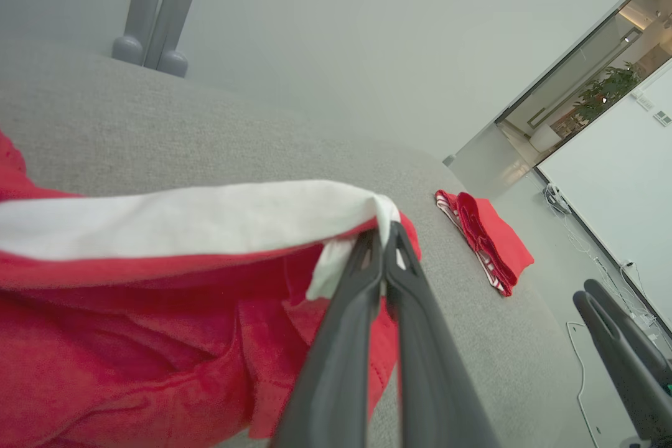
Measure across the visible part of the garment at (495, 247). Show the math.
True size ≈ 14.1 cm
Edge pixels: (459, 194), (517, 279)
Size in the image = √((517 - 459)² + (279 - 194)²) = 103 px
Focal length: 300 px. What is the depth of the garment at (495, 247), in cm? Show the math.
Distance = focal length · true size / size in the image = 300 · 14.1 / 103 = 41.1 cm
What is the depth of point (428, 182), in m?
0.50
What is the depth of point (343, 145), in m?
0.39
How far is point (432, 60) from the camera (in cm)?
76.0
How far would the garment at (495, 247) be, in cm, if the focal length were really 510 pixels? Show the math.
Distance = focal length · true size / size in the image = 510 · 14.1 / 103 = 69.8 cm
